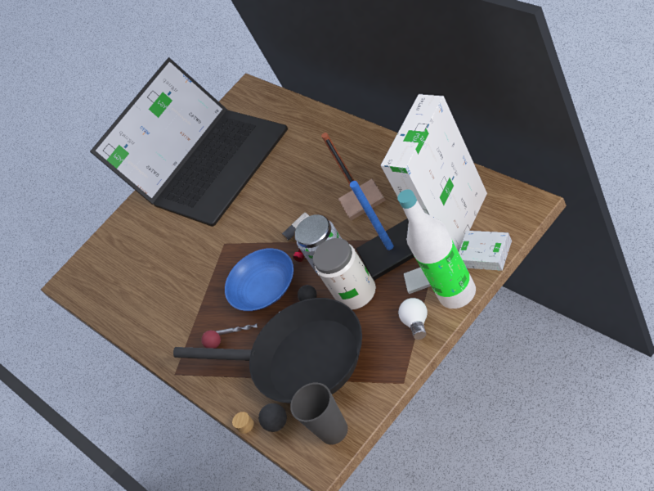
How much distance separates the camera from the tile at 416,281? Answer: Somewhere near 7 ft.
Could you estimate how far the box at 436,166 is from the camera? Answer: I'd estimate 7 ft.
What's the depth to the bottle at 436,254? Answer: I'd estimate 7 ft.
